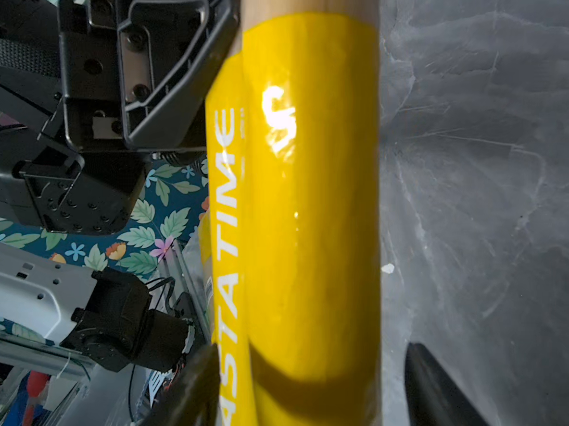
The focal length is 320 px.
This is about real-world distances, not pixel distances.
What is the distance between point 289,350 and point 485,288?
0.190 metres

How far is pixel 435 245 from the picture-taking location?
25.8cm

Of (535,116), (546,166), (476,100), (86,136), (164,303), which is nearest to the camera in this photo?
(86,136)

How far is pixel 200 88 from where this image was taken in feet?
0.379

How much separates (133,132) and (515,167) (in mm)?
258

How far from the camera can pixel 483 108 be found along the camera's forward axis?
0.905ft

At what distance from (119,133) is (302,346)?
0.119m

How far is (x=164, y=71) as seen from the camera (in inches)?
5.19

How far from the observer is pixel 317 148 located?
0.073 m

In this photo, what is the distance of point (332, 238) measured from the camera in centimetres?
7.6

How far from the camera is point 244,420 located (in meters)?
0.107

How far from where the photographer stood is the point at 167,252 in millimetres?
758

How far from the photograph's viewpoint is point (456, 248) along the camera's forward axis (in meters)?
0.243

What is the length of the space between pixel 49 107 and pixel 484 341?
308 mm

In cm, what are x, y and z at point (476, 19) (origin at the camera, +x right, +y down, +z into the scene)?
(22.1, -20.8, 33.3)

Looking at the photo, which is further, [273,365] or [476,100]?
[476,100]

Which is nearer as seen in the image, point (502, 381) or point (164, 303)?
point (502, 381)

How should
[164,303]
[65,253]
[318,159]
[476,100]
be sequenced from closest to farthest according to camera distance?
[318,159], [476,100], [164,303], [65,253]

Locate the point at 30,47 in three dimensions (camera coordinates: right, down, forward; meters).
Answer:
(-0.143, -0.089, 0.186)

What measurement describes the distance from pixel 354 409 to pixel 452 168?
24.7 centimetres

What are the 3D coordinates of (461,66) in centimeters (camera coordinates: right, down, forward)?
(19.2, -14.9, 32.1)

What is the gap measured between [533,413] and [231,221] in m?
0.190

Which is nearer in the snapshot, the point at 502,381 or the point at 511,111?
the point at 502,381
